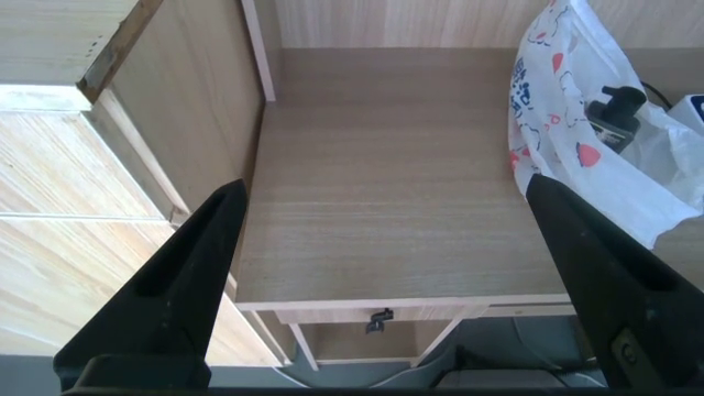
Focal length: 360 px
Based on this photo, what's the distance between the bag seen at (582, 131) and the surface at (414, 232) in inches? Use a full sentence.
Measured in 3D, the distance from the bag seen at (582, 131) to the surface at (414, 232) is 8.3 inches.
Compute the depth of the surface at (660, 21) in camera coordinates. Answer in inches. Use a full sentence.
The surface at (660, 21) lies at roughly 24.4 inches from the camera.
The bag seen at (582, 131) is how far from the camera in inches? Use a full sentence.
The distance between the lens and the bag seen at (582, 131) is 15.3 inches.
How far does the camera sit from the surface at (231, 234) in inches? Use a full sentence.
The surface at (231, 234) appears at a camera distance of 4.6 inches.
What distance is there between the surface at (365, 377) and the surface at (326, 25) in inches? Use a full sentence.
In the real scene, the surface at (365, 377) and the surface at (326, 25) are separated by 33.3 inches, point to point.
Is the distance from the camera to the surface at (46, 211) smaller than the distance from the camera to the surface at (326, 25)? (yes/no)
Yes.
